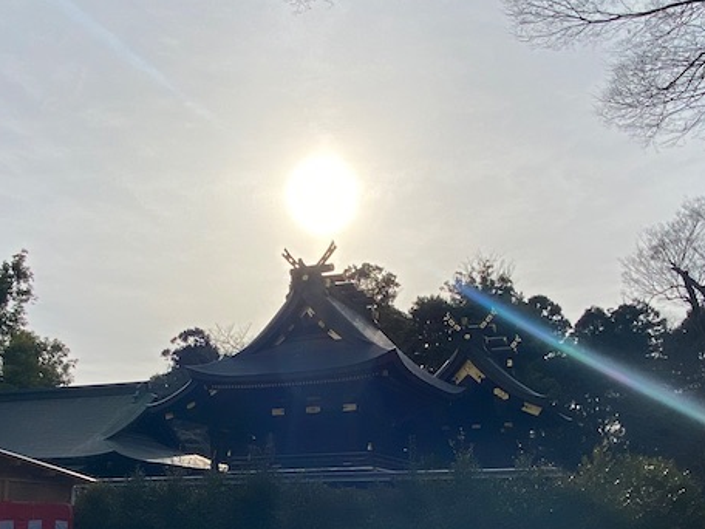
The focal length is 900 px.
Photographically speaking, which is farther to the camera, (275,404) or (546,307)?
(546,307)

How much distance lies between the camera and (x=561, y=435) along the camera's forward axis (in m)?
29.0

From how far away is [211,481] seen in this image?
53.5 feet

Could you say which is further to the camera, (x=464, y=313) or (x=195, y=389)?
(x=464, y=313)

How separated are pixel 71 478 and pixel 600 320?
27566 millimetres

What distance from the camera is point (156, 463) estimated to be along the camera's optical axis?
2255 centimetres

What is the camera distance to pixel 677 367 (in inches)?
1381

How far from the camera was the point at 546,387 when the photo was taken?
3447cm

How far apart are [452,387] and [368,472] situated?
4255 millimetres

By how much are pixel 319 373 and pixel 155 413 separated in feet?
16.8

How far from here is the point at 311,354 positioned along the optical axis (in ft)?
66.1

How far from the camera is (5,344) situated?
3600 centimetres

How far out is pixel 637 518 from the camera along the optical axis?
43.8ft

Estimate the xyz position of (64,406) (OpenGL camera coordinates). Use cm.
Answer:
(-842, -412, -2550)

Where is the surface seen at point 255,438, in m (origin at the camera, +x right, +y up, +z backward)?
(-2.27, -4.09, -20.71)

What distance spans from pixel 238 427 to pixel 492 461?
22.3 ft

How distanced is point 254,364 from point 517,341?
19.2 meters

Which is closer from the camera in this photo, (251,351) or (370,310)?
(251,351)

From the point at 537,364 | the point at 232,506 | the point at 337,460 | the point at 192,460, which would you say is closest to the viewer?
the point at 232,506

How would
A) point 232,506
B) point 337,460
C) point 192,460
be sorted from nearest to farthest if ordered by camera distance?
point 232,506 → point 337,460 → point 192,460

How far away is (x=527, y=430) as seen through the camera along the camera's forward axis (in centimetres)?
2270

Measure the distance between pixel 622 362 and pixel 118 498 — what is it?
26.0 meters

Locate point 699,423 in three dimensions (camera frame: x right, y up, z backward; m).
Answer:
(12.64, -5.82, -32.99)
